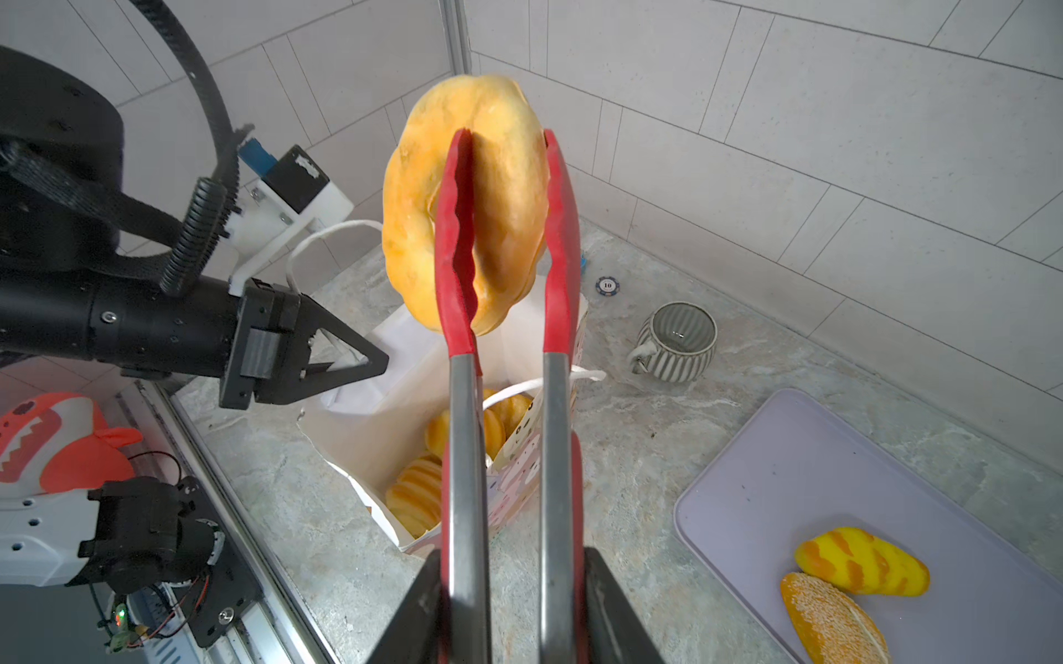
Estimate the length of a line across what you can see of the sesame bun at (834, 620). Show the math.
Real span ≈ 6.5 cm
Opposite edges: (800, 639), (860, 607)
Apparent span = √((860 - 800)² + (639 - 607)²) = 68 px
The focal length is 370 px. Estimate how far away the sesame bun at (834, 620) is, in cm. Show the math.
Distance from the camera = focal length · real span / apparent span = 370 · 6.5 / 68 = 35.4 cm
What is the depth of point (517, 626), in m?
0.411
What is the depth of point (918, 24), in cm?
34.0
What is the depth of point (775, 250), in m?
0.545
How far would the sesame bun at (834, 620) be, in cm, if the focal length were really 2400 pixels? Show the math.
Distance from the camera = focal length · real span / apparent span = 2400 · 6.5 / 68 = 229.4 cm
